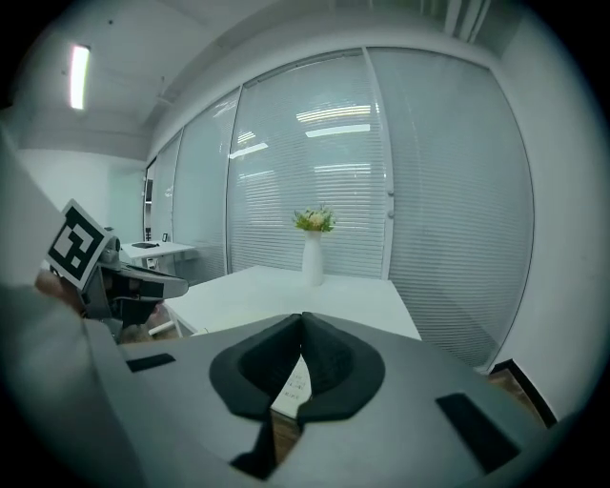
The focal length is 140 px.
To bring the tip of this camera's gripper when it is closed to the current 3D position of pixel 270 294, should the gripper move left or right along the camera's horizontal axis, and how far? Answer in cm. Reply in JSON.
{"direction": "left", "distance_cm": 11.6}

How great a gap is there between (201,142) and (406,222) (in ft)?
6.138

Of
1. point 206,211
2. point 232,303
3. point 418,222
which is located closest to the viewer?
point 232,303

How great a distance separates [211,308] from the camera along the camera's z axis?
1.200 feet

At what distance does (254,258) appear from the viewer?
0.929 m

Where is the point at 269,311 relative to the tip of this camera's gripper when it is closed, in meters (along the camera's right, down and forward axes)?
(-0.095, 0.149, 0.282)

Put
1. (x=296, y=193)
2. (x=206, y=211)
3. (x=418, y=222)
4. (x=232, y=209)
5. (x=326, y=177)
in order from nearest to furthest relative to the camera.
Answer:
(x=418, y=222) < (x=326, y=177) < (x=296, y=193) < (x=232, y=209) < (x=206, y=211)

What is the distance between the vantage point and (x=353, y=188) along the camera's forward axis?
0.672m

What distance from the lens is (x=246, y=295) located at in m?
0.472

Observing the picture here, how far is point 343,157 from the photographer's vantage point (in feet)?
2.201

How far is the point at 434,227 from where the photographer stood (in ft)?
1.796

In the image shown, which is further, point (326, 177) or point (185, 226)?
point (185, 226)

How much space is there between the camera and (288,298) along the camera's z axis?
0.470 meters

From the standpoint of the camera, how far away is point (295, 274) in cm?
72.6

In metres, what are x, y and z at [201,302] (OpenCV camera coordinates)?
(-0.333, 0.197, 0.387)

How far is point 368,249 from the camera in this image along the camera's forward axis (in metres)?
0.670

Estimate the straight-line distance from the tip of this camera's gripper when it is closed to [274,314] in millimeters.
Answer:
315

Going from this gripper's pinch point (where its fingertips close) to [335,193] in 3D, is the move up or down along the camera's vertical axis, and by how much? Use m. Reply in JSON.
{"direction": "up", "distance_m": 0.305}

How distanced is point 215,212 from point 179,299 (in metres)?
0.851

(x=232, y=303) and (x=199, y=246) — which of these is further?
(x=199, y=246)

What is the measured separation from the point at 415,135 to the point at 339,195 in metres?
0.526

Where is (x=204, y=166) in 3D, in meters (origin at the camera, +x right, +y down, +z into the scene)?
(-0.932, -0.707, 1.089)

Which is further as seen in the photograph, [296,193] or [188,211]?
[188,211]

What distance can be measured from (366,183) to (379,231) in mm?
243

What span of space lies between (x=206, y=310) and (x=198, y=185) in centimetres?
129.1

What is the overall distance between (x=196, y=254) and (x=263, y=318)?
1276 mm

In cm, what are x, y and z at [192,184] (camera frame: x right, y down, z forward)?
(-113.9, -58.5, 118.0)
